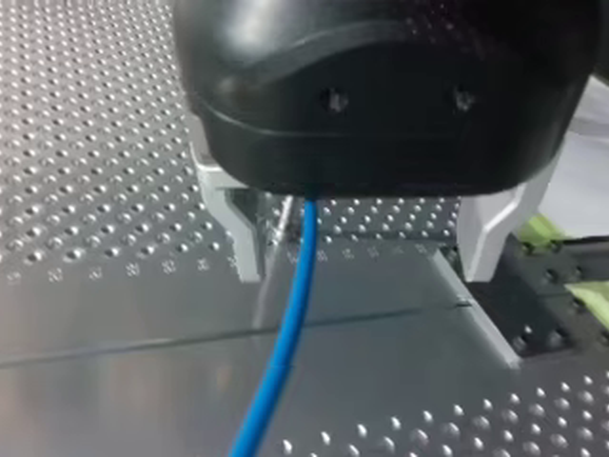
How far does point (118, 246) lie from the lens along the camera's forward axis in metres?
0.34

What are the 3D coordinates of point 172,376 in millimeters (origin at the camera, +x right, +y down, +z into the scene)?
(-65, 73, 284)

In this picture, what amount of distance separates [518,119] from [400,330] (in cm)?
27.6

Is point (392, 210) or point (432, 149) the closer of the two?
point (432, 149)

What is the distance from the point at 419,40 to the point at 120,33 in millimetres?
554

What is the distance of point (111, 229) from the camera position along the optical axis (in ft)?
1.17

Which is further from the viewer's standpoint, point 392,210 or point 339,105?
point 392,210

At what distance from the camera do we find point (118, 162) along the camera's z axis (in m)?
0.41

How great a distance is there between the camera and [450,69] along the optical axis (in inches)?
3.01

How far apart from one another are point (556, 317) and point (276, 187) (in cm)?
34.7

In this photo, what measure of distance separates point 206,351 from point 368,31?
25.1 centimetres

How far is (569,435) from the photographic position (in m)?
0.31

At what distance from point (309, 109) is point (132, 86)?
450 mm

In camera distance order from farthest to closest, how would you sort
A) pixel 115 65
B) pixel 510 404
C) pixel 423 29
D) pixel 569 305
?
pixel 115 65 > pixel 569 305 > pixel 510 404 > pixel 423 29

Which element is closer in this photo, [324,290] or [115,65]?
[324,290]

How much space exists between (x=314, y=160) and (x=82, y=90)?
432 millimetres

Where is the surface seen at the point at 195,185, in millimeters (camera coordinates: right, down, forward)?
(-77, -30, 409)

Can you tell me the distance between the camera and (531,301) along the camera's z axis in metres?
0.39

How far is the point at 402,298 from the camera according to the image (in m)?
0.37

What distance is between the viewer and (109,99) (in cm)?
47.4

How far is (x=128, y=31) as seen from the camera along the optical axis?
57.3 centimetres

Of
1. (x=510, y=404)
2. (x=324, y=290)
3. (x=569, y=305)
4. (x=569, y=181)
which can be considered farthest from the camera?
(x=569, y=181)

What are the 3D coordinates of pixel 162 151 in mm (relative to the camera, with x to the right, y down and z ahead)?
(-105, -57, 433)
